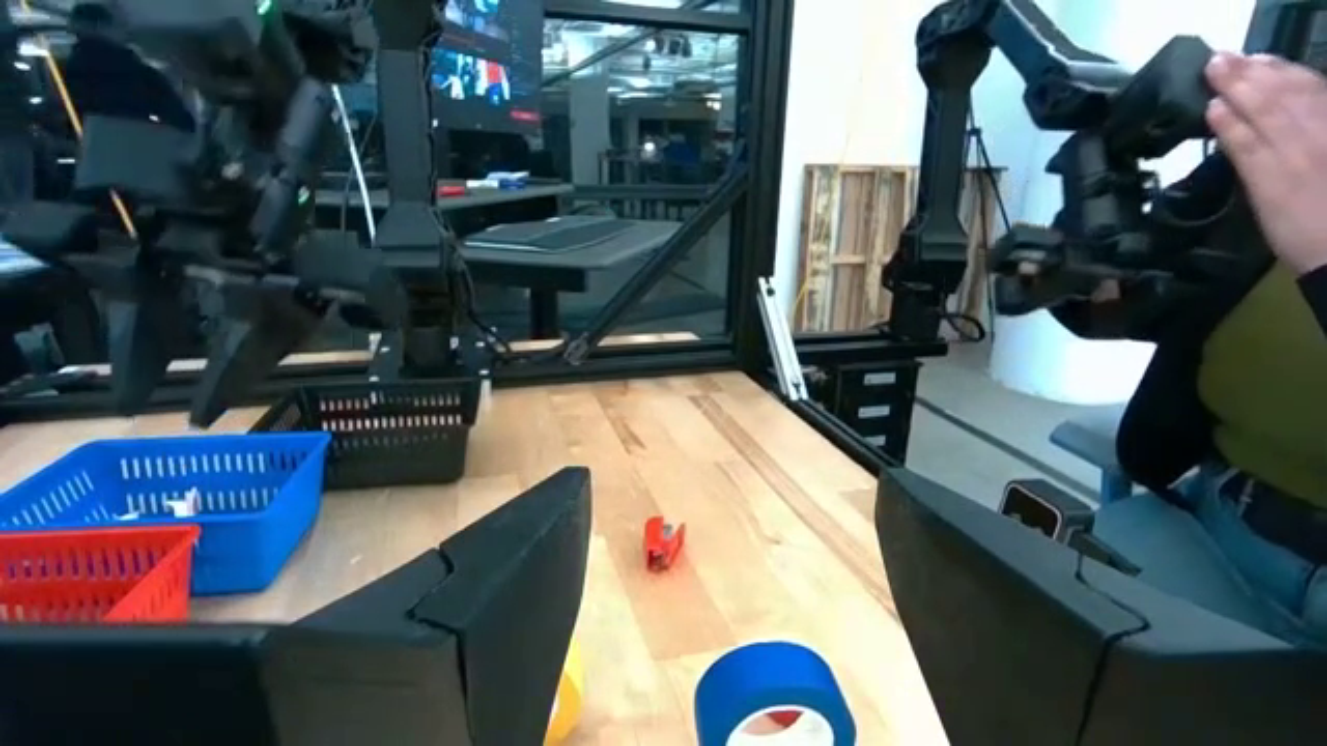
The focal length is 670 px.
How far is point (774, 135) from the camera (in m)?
0.723
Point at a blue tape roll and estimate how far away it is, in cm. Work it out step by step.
Pixel: (772, 674)
Edges: (697, 694), (840, 694)
Size in the image = 840 - 697 = 143 px
Real size ≈ 5.8 cm
Distance from the camera = focal length × real size / size in the image = 670 × 5.8 / 143 = 27.2 cm
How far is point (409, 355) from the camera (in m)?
0.693
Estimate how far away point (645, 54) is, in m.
3.447
